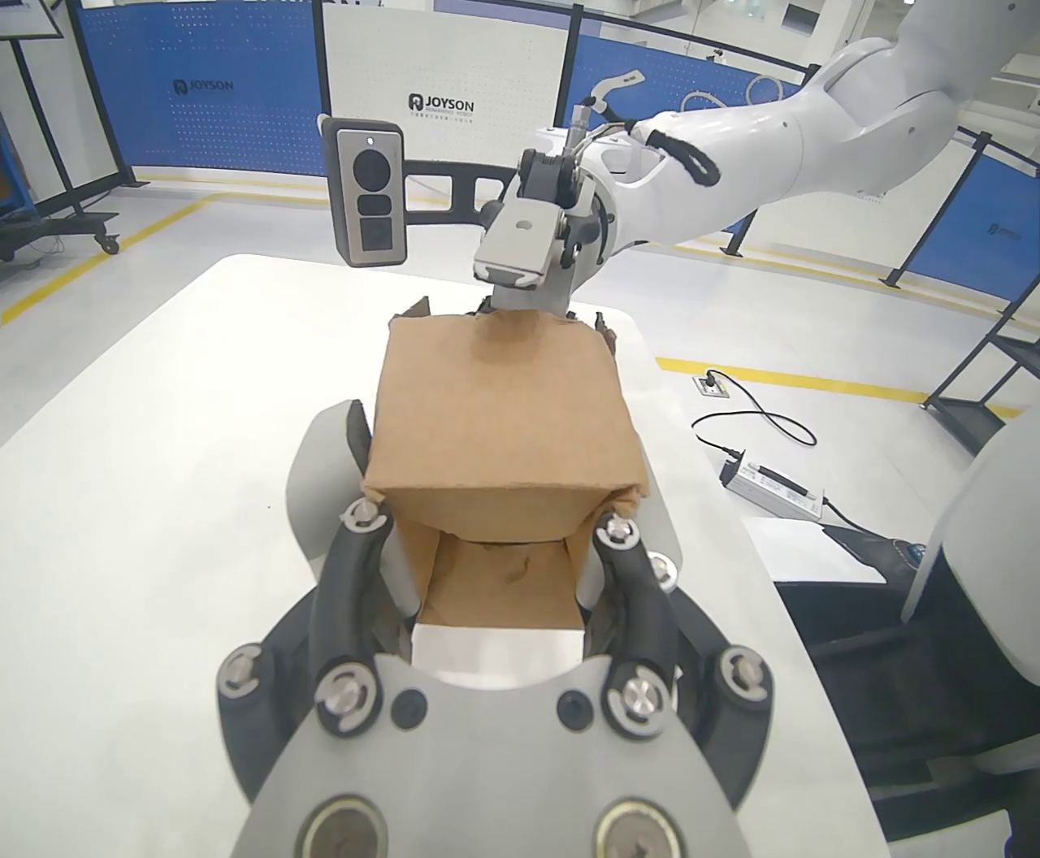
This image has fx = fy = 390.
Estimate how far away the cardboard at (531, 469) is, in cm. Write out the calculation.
Physical size ≈ 7.1 cm
Opposite edges: (368, 465), (645, 472)
Apparent size = √((645 − 368)² + (472 − 465)²) = 277 px
Depth = focal length × physical size / apparent size = 390 × 7.1 / 277 = 10.0 cm
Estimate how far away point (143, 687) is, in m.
0.182
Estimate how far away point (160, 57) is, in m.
2.029
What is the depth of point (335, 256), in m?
2.015
